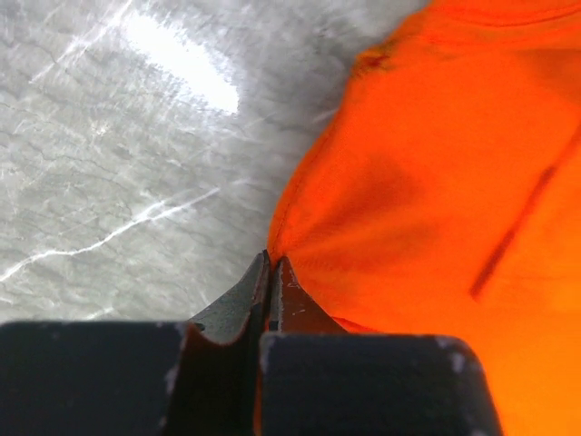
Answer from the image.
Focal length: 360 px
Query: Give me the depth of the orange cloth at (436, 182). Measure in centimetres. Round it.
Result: Around 14 centimetres.
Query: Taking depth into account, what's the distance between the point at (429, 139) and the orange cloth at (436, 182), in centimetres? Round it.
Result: Around 2 centimetres.
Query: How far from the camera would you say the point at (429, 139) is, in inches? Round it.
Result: Around 5 inches.
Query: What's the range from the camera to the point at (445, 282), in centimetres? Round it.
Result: Around 17 centimetres.
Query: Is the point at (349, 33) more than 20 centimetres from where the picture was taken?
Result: Nope.
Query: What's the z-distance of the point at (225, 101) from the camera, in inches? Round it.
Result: Around 5 inches.
